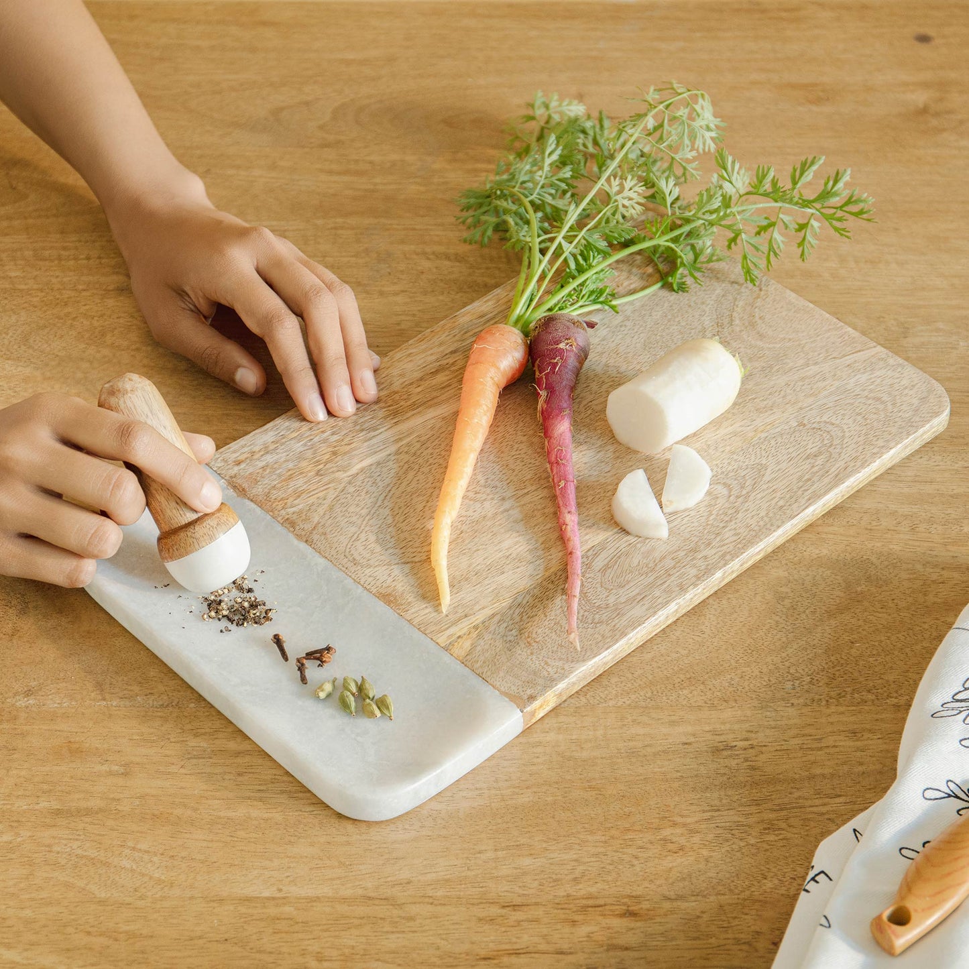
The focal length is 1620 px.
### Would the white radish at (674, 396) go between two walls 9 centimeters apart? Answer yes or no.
yes

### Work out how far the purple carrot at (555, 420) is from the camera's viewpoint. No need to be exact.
98 centimeters

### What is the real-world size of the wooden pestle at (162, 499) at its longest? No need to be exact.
12 centimeters

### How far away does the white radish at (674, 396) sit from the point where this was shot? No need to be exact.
97 centimeters

